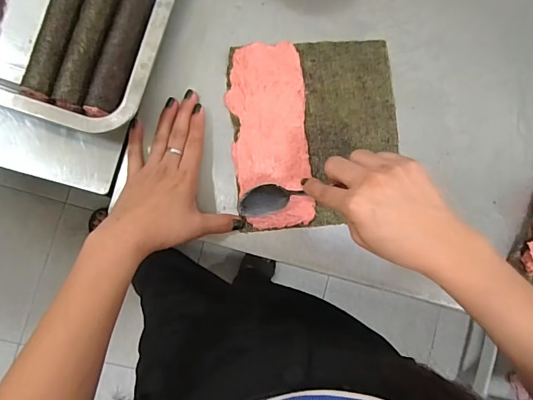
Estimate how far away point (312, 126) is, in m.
0.441
